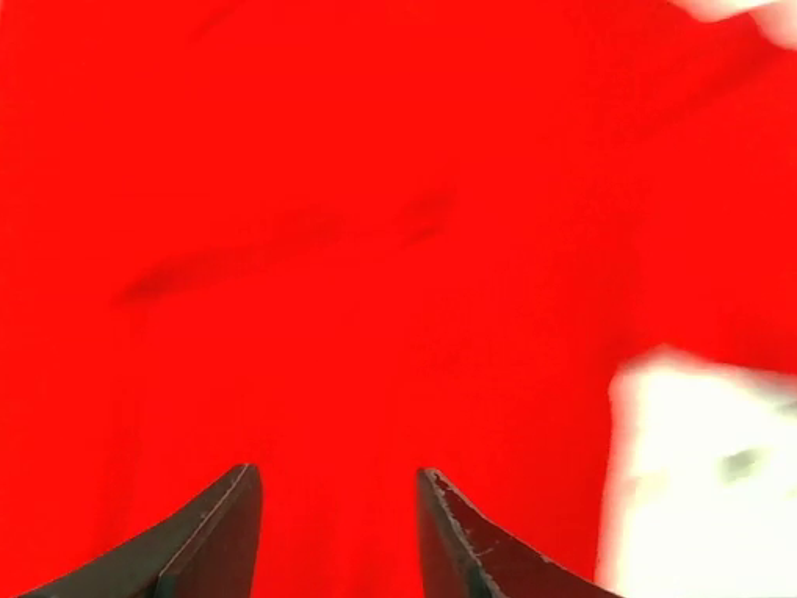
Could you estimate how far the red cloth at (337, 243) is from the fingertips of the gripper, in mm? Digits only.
169

